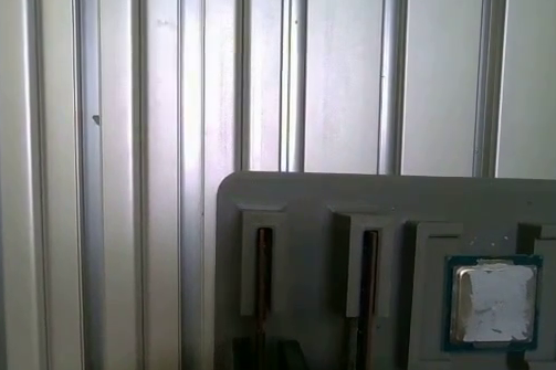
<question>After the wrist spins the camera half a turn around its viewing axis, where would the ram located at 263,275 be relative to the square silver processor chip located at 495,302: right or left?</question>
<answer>right</answer>
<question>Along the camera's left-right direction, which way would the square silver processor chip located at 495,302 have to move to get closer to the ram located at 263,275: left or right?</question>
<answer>left</answer>
